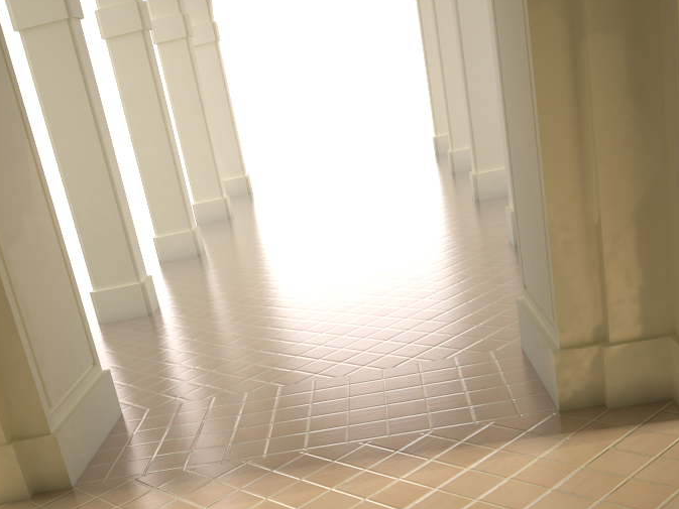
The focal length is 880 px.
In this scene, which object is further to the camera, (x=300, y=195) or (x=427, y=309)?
(x=300, y=195)

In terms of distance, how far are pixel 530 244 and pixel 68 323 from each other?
360 cm

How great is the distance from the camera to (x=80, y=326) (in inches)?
285

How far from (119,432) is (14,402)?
1228 mm

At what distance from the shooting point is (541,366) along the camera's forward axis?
6528 mm

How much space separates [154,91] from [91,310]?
409 centimetres

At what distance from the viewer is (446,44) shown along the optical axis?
1816 cm

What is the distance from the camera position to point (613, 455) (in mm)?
5228

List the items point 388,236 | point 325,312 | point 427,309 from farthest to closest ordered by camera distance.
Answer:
point 388,236
point 325,312
point 427,309

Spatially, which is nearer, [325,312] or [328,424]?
[328,424]

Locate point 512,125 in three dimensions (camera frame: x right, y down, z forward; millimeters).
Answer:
(1225, -895, 6722)

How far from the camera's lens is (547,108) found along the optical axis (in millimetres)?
5671

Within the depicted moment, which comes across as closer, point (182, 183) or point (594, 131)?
point (594, 131)

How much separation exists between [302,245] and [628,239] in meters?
8.68

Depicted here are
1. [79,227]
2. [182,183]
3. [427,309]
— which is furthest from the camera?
[182,183]

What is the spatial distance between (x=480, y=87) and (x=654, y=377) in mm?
9295

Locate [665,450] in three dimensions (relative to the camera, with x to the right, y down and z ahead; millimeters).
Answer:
(1905, 1140, 5182)

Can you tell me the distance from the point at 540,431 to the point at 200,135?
13935mm

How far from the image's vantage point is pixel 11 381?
19.9ft

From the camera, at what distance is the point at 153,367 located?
8902 mm

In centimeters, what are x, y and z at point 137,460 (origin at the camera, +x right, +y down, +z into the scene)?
(-153, 154, 648)

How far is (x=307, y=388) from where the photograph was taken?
7391mm

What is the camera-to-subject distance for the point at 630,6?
5463 mm
